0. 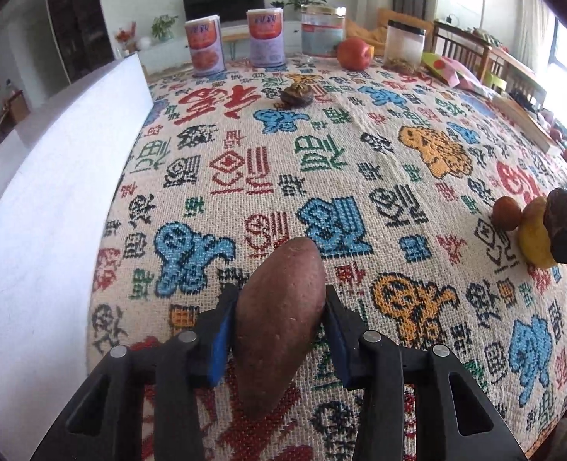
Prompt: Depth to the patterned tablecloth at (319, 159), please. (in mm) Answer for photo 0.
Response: 198 millimeters

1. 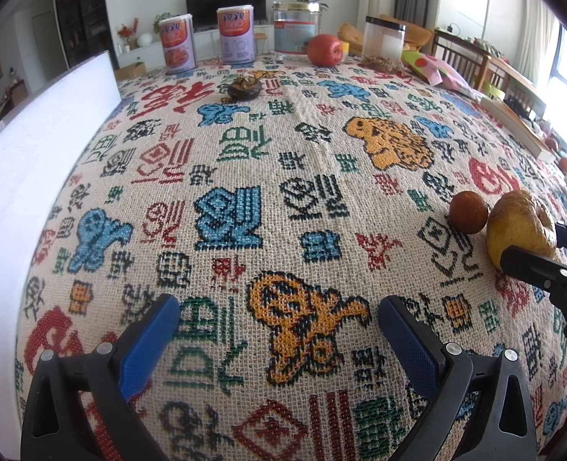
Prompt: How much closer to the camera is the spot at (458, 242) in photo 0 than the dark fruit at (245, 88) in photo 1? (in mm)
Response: 84 millimeters

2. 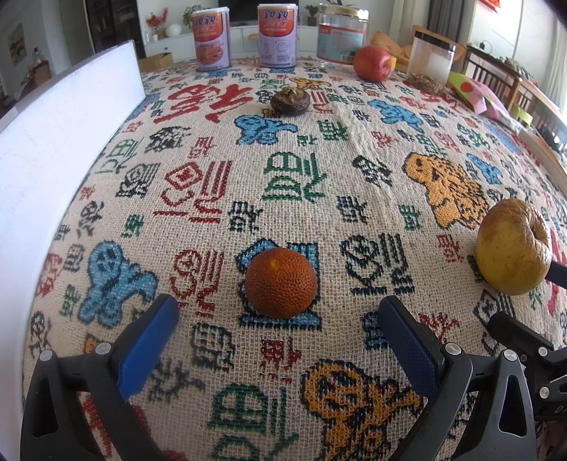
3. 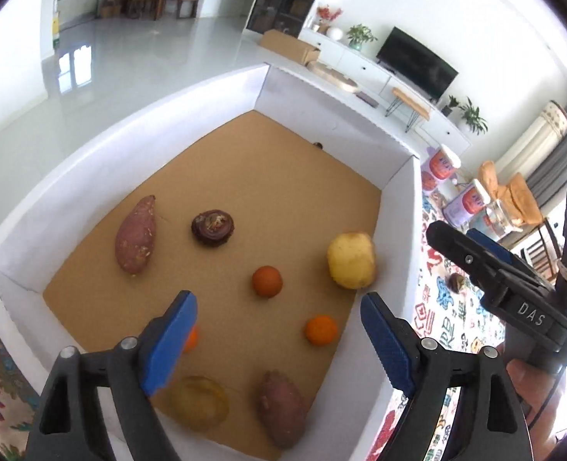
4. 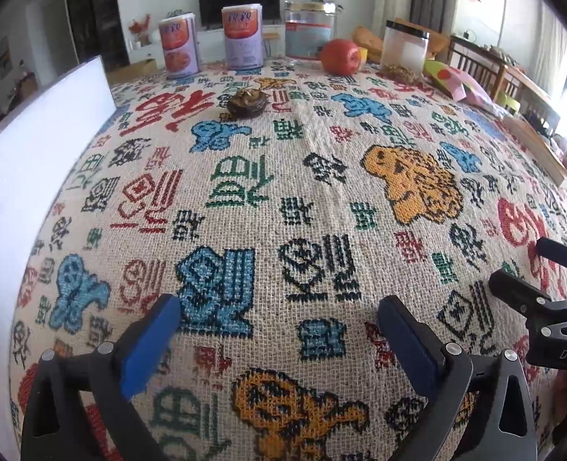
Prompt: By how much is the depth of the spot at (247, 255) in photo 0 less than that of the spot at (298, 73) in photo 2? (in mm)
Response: 170 millimeters

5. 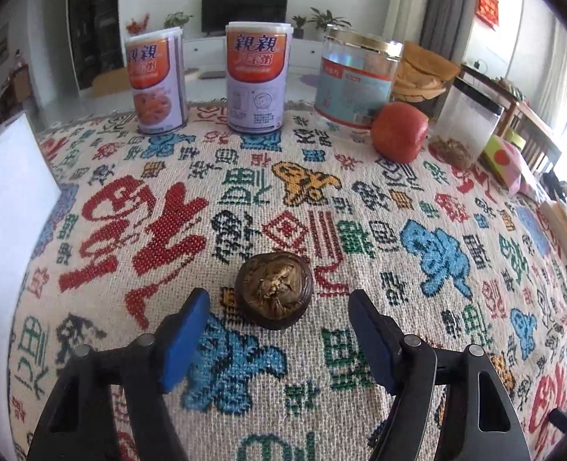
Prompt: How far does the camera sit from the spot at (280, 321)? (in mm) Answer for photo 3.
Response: 221 millimeters

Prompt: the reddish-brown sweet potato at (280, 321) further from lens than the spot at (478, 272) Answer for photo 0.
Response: No

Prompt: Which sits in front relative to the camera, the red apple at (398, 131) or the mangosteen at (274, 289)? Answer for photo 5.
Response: The mangosteen

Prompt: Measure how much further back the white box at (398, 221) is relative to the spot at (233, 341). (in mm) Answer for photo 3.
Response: 70 millimeters

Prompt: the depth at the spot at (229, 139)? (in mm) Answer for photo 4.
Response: 194 millimeters

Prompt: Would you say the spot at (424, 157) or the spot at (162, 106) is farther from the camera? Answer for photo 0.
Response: The spot at (162, 106)

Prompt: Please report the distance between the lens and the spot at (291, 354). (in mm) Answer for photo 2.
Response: 98 millimeters

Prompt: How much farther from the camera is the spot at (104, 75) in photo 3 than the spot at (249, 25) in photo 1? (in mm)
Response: 821 millimeters

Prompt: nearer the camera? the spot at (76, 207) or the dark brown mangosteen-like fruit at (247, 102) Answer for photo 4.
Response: The spot at (76, 207)

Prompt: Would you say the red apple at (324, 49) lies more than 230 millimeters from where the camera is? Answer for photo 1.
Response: Yes

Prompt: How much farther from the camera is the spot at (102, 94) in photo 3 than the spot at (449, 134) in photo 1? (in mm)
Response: 790 millimeters

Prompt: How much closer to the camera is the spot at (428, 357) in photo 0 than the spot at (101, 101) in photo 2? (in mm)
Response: 114 millimeters

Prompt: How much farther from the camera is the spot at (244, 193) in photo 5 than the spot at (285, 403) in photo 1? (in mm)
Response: 96 millimeters

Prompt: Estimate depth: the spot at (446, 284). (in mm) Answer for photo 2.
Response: 117 millimeters

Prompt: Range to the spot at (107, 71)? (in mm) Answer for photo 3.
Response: 1158 millimeters

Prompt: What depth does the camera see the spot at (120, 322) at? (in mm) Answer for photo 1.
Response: 100 millimeters

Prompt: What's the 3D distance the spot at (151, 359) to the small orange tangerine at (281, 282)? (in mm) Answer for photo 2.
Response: 62 millimeters

